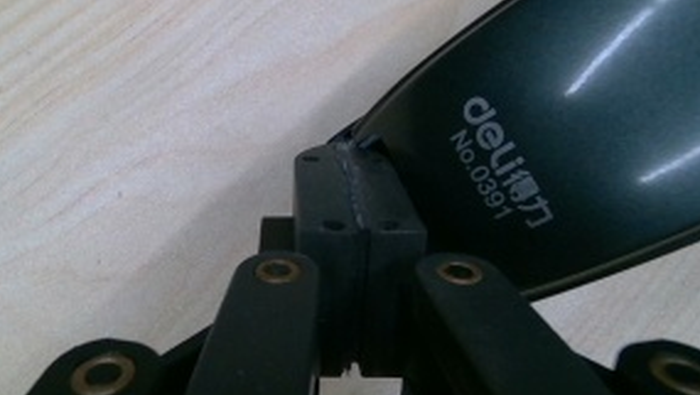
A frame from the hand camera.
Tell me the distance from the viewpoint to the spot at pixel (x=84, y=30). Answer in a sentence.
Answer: It's roughly 12.6 cm from the lens.
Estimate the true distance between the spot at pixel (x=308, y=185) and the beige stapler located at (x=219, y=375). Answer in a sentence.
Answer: This photo doesn't show any beige stapler.
